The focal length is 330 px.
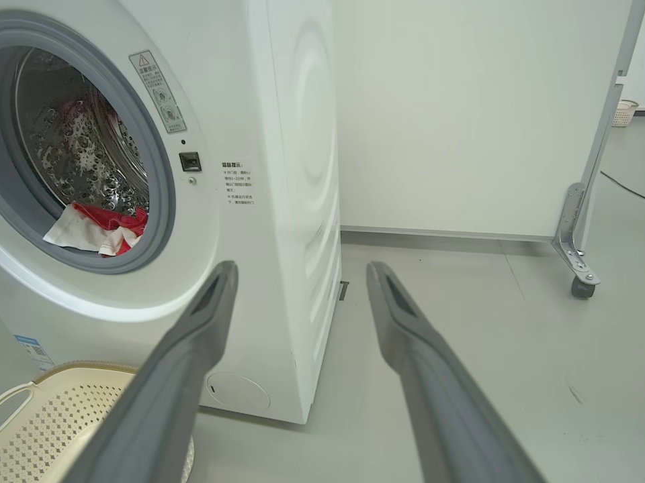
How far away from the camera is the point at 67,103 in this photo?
1.605 ft

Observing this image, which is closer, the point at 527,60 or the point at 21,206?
the point at 21,206

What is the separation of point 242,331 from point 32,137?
42.7 cm

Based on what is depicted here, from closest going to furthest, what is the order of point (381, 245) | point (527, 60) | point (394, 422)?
point (394, 422) < point (527, 60) < point (381, 245)

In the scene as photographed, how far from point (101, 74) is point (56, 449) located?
59.0 cm

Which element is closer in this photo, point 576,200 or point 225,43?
point 225,43

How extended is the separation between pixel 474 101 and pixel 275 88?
65.0 cm

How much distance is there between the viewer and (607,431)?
0.526 meters

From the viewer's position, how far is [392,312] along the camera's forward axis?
3.61 inches

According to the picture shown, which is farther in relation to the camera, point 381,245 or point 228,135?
point 381,245

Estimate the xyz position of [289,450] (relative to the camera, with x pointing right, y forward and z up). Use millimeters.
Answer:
(-55, 507, -341)

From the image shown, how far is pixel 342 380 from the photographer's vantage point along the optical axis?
63.2 centimetres

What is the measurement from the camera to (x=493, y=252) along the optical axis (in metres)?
1.026

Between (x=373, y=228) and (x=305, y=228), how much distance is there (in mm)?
583

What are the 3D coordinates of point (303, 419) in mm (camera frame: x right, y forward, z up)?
(-32, 512, -289)

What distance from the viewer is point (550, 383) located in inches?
24.16

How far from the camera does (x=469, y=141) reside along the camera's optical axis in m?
0.859

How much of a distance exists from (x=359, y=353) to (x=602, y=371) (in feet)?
1.466

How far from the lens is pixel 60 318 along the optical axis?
491mm

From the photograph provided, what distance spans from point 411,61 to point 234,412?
0.838 metres

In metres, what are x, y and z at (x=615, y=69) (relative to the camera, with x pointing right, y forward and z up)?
(0.598, 0.735, 0.352)

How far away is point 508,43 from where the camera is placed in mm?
751

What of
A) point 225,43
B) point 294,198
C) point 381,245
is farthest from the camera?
point 381,245
